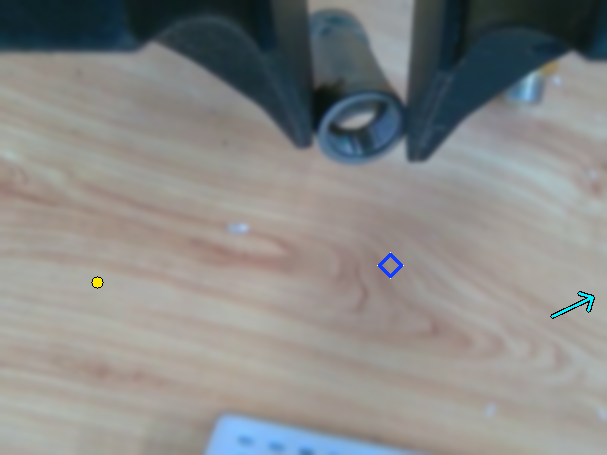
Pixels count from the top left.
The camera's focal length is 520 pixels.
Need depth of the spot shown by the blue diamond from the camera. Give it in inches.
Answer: 10.1 inches
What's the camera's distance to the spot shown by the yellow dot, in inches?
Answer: 10.2 inches
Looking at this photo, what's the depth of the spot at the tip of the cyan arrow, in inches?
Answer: 10.2 inches
